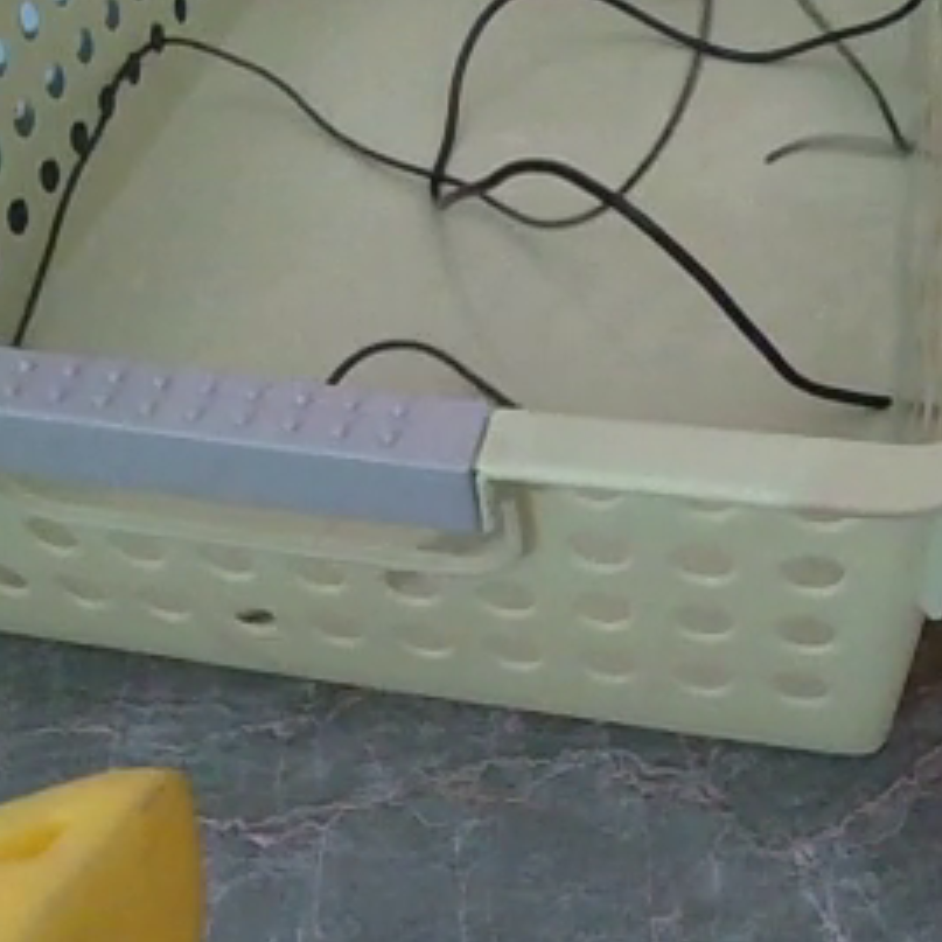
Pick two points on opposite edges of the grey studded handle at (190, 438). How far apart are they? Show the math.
Physical span ≈ 1.6 cm
Edges: (184, 495), (199, 373)
Span in pixels = √((199 - 184)² + (495 - 373)²) = 123 px
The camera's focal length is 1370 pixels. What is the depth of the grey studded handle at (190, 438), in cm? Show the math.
Distance from the camera = focal length · physical span / span in pixels = 1370 · 1.6 / 123 = 17.8 cm
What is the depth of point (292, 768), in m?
0.224
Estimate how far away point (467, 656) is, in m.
0.216
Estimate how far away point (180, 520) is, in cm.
19.6
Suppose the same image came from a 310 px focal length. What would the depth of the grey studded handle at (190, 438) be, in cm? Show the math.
Distance from the camera = focal length · physical span / span in pixels = 310 · 1.6 / 123 = 4.0 cm
